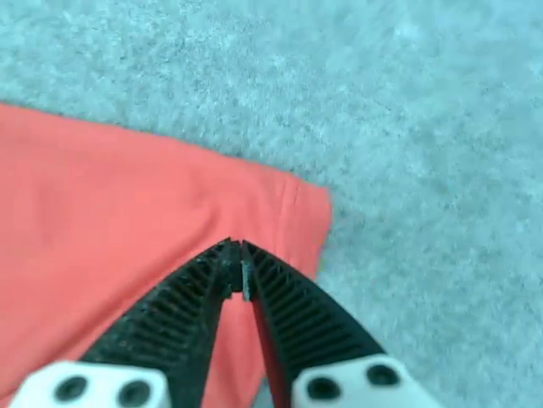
From where the picture was taken, the spot at x=125, y=38 is about 19.4 centimeters away.
The z-distance from the camera to the red shirt at pixel x=110, y=195 is 19.9 centimeters.
Of the two, the spot at x=86, y=182 and the spot at x=468, y=210, the one nearest the camera is the spot at x=86, y=182.
